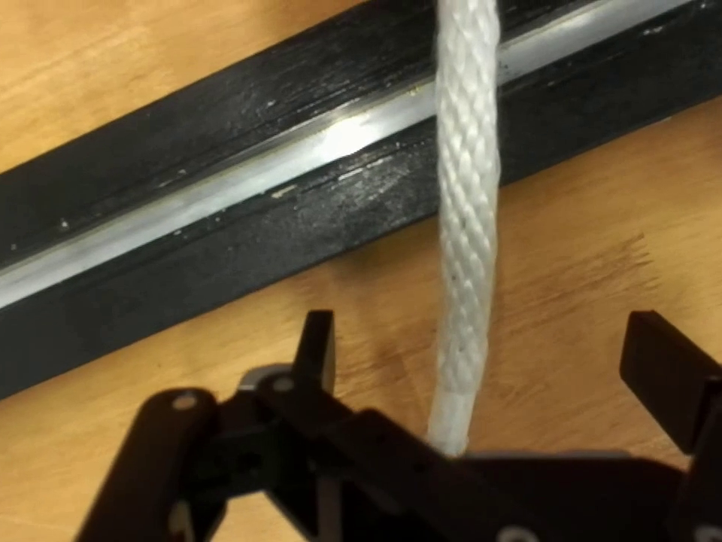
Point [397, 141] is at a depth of 17 cm.
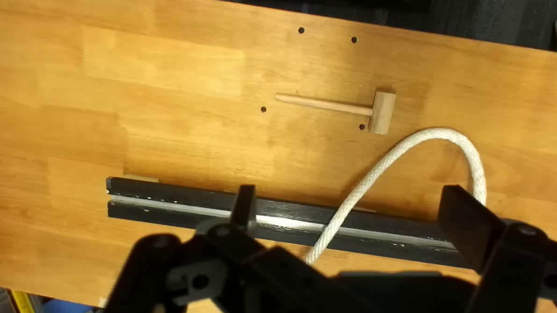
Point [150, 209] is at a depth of 56 cm.
